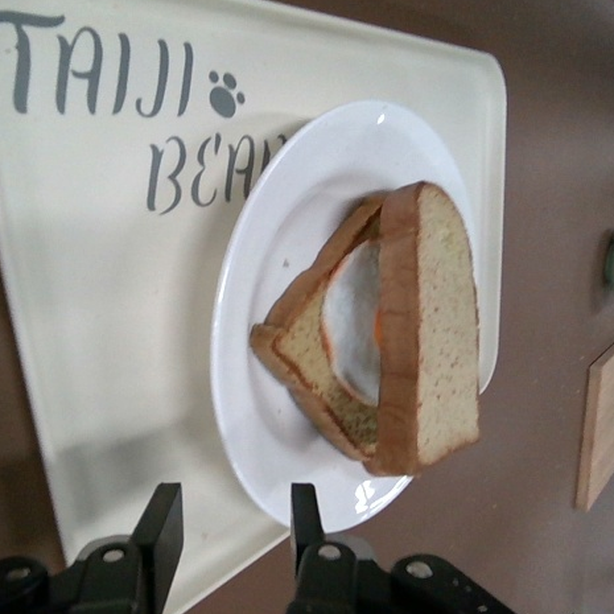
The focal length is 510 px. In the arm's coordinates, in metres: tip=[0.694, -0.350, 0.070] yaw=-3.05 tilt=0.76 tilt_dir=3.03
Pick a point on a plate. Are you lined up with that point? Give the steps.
Plate: pixel (277, 432)
Spot straight below the gripper: (125, 438)
Gap right in the image ≈ 0.079 m
Gap up in the image ≈ -0.020 m
Image right, in the arm's axes = (cos(yaw), sin(yaw)) = (cos(-3.05), sin(-3.05)) = (-0.996, -0.091)
Image up, in the arm's axes = (-sin(yaw), cos(yaw)) = (0.091, -0.996)
Move = gap right × image right + gap up × image up = 0.079 × (-0.996, -0.091) + (-0.020) × (0.091, -0.996) = (-0.081, 0.013) m
Goal = tip + move = (0.694, -0.350) + (-0.081, 0.013) = (0.613, -0.337) m
Length of the move = √((-0.081)² + 0.013²) = 0.082 m
Lined up (within 0.02 m)? 0.082 ≥ 0.02, so no
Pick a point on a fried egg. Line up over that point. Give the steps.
Fried egg: pixel (350, 320)
Spot straight below the gripper: (125, 438)
Gap right in the image ≈ 0.118 m
Gap up in the image ≈ 0.035 m
Image right, in the arm's axes = (cos(yaw), sin(yaw)) = (cos(-3.05), sin(-3.05)) = (-0.996, -0.091)
Image up, in the arm's axes = (-sin(yaw), cos(yaw)) = (0.091, -0.996)
Move = gap right × image right + gap up × image up = 0.118 × (-0.996, -0.091) + 0.035 × (0.091, -0.996) = (-0.114, -0.046) m
Goal = tip + move = (0.694, -0.350) + (-0.114, -0.046) = (0.580, -0.396) m
Length of the move = √((-0.114)² + (-0.046)²) = 0.123 m
Lined up before moving (within 0.02 m)? 0.123 ≥ 0.02, so no
